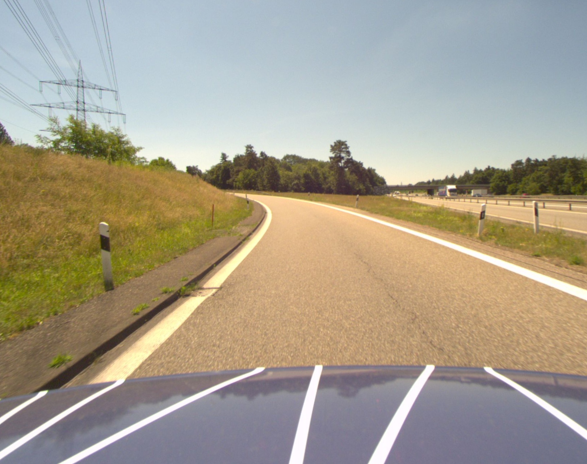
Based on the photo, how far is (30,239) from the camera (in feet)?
24.2

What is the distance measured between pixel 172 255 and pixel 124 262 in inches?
42.2

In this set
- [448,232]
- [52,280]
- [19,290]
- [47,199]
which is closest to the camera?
[19,290]

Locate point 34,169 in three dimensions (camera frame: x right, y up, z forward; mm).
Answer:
(-8477, 2123, 11489)

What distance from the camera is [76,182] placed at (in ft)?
42.9

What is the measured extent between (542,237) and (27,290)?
12.2 meters

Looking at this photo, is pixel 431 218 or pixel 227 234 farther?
pixel 431 218

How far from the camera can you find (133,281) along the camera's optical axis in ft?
21.0

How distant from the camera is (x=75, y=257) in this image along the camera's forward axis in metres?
7.97

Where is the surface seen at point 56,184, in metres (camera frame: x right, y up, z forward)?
(-8.06, 1.69, 11.91)

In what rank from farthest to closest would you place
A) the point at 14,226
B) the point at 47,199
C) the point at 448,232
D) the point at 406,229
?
1. the point at 406,229
2. the point at 448,232
3. the point at 47,199
4. the point at 14,226

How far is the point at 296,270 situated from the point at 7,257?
530 centimetres

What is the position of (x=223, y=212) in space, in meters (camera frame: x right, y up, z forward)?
(-4.64, 1.42, 22.89)

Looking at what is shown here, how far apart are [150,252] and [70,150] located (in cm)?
2526

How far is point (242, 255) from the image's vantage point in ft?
31.6

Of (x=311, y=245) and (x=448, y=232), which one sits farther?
(x=448, y=232)

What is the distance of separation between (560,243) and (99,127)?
3104 centimetres

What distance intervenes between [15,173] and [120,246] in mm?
5414

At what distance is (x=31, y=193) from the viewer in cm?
1024

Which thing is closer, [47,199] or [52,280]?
[52,280]

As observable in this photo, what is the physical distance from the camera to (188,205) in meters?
19.5

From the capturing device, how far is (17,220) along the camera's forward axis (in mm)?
8224

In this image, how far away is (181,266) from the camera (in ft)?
25.8
